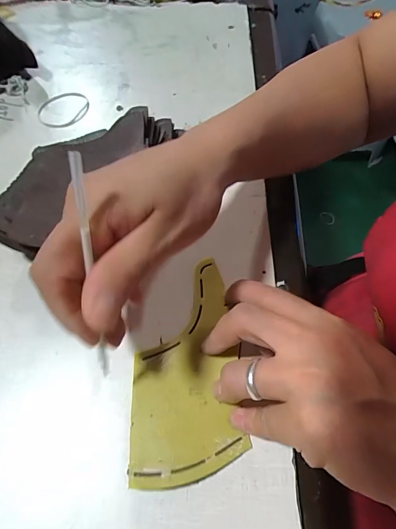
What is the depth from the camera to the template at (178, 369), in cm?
23.1
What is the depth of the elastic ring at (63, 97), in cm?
36.7
